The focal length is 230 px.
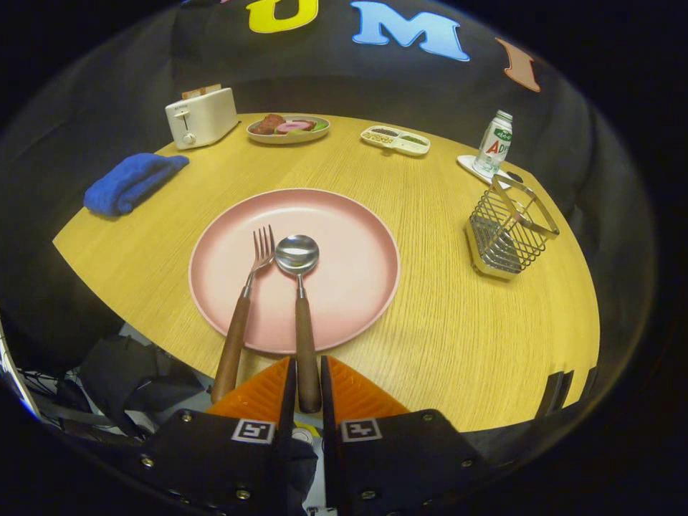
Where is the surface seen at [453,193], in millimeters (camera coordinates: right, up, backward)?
(196, 131, -370)

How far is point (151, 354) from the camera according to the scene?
450 millimetres

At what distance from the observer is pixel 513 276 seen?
0.766 feet

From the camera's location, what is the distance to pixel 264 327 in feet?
0.601

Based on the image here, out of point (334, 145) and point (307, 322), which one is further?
point (334, 145)

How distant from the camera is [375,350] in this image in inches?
7.19

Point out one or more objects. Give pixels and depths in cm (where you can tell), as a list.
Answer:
- silver wire cutlery holder [507, 240]
- matching wooden-handled steel fork [246, 301]: 17.0 cm
- folded blue cloth [130, 183]: 25.3 cm
- small white bottle [494, 143]
- flat pink round plate [349, 287]: 21.9 cm
- white toaster [201, 117]: 36.3 cm

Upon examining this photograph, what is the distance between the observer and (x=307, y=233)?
10.05 inches

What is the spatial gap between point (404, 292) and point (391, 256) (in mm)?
42

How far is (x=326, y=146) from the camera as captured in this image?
0.449 meters

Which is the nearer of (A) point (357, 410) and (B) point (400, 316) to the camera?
(A) point (357, 410)

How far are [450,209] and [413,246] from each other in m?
0.127

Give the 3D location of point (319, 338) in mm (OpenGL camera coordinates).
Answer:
(-18, -75, -179)

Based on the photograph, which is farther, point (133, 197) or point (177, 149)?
point (177, 149)

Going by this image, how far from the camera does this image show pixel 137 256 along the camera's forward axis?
222 mm

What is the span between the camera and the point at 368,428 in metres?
0.062

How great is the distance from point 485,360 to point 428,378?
64mm

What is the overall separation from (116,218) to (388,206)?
46.6 cm
